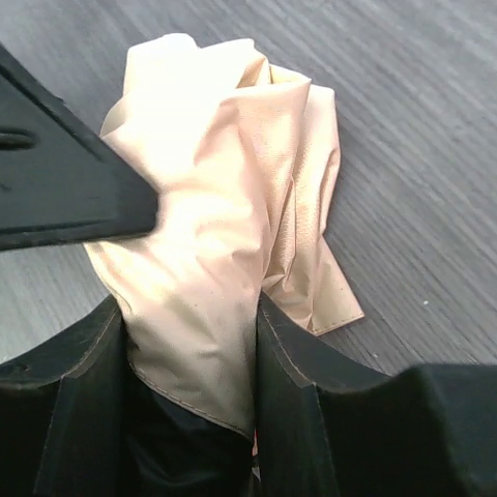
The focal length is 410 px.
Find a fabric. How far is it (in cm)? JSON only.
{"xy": [231, 134], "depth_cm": 11.7}
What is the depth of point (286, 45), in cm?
17.5
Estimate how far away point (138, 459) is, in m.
0.113
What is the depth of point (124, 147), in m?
0.121
